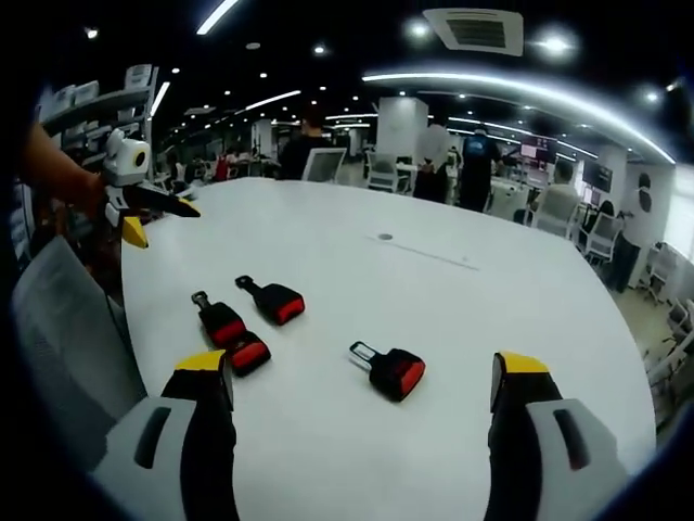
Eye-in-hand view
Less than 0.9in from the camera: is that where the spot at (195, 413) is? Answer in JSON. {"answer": false}
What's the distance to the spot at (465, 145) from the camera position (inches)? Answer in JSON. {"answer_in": 89.5}
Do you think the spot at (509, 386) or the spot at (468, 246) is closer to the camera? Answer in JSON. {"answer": "spot at (509, 386)"}
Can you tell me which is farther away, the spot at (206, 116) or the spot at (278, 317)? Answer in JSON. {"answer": "spot at (206, 116)"}
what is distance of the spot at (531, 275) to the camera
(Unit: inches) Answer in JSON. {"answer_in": 17.6}
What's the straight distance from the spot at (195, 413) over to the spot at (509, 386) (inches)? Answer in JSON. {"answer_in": 4.5}
